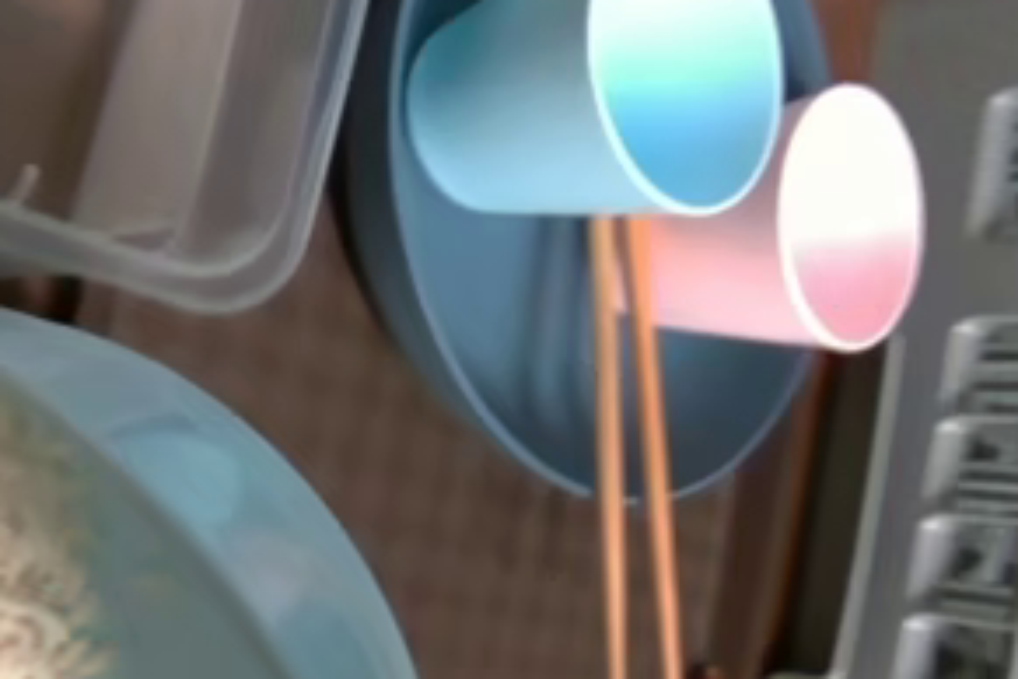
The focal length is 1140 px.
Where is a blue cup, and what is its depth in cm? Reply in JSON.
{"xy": [589, 134], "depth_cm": 27.2}
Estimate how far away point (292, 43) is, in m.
0.214
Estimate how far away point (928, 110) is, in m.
0.477
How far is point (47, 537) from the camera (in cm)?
12.9
